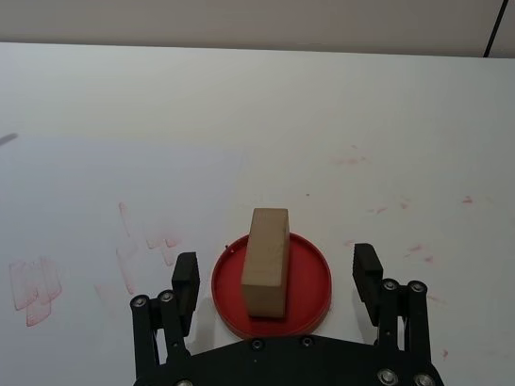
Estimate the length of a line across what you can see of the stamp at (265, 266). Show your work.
Real size ≈ 5.7 cm
Endpoints: (262, 317), (269, 208)
Size in the image = √((269 - 262)² + (317 - 208)²) = 109 px
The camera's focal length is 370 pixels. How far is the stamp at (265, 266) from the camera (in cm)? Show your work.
Distance = focal length × real size / size in the image = 370 × 5.7 / 109 = 19.3 cm
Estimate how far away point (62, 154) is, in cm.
30.4
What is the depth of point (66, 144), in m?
0.31
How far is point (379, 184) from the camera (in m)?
0.28
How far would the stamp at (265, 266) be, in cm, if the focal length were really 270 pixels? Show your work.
Distance = focal length × real size / size in the image = 270 × 5.7 / 109 = 14.1 cm
